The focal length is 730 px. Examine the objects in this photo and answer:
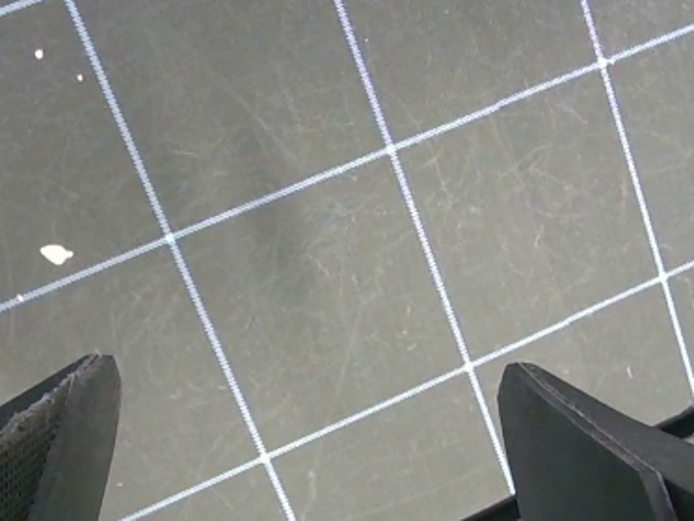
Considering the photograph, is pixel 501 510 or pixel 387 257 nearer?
pixel 387 257

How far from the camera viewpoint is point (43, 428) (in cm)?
10.6

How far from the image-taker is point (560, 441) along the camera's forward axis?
0.369 ft

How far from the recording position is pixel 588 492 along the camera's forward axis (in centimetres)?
10.2

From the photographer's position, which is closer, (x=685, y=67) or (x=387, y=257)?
(x=387, y=257)

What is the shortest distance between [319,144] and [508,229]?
0.098m

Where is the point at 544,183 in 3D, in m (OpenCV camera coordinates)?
(0.092, -0.036, 0.345)

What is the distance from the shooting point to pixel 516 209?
344 mm

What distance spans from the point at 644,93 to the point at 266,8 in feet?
0.595

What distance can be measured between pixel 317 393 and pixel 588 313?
0.453 feet

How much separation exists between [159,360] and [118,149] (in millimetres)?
91

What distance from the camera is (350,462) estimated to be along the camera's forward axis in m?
0.339

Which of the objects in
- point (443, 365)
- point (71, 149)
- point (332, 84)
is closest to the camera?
point (71, 149)

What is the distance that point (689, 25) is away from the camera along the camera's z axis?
0.353m

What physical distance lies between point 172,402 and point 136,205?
0.087 meters

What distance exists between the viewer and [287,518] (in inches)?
13.20

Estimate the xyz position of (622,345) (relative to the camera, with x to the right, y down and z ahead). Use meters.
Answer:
(0.136, 0.042, 0.363)

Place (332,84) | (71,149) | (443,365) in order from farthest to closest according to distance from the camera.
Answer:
1. (443,365)
2. (332,84)
3. (71,149)

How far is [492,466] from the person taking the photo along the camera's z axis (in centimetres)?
35.5

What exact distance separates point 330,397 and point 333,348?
23mm

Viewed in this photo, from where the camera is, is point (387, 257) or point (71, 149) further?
point (387, 257)

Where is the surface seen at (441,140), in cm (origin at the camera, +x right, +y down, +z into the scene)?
(4.2, -5.4, 33.3)

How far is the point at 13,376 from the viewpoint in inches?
11.93
